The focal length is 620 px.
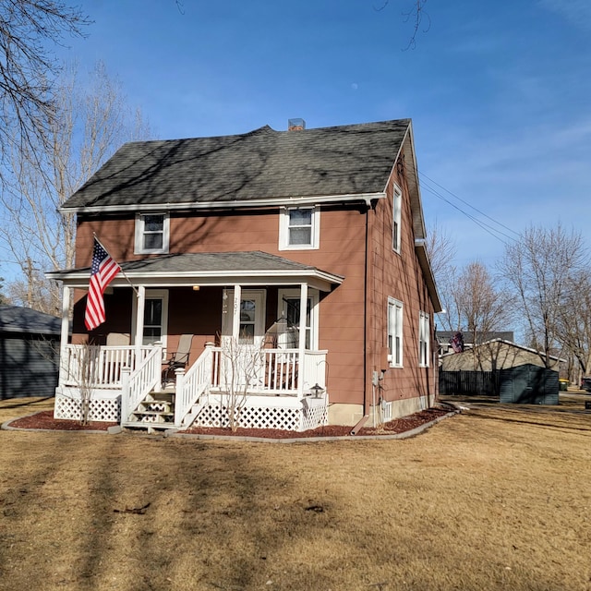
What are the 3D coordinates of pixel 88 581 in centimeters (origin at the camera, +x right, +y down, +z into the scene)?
(-145, 200, 432)

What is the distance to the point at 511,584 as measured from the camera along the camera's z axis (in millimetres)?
4398

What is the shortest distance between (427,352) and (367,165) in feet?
25.6

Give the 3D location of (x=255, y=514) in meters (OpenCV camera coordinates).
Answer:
(-0.39, 2.10, 5.93)

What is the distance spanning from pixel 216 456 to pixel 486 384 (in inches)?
1098

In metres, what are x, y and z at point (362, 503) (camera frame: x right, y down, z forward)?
(0.69, 2.16, 6.40)

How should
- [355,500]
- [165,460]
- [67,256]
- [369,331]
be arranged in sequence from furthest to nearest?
[67,256] → [369,331] → [165,460] → [355,500]

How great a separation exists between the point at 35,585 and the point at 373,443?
689 centimetres

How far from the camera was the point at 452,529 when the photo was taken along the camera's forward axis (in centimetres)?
560

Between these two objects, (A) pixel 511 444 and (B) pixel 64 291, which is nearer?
(A) pixel 511 444

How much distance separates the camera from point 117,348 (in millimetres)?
12414

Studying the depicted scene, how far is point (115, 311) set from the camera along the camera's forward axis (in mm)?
14781

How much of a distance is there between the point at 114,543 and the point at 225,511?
1.25 metres

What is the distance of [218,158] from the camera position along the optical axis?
16.3 metres

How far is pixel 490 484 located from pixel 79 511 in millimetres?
4693

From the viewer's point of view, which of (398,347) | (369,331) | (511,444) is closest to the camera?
(511,444)

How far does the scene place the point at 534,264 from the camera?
34.2 metres

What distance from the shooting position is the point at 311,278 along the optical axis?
12.1 m

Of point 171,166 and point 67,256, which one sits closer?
point 171,166

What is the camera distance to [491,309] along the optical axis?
1673 inches

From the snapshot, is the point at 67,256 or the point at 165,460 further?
the point at 67,256

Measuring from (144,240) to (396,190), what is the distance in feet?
21.1

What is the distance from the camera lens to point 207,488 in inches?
271
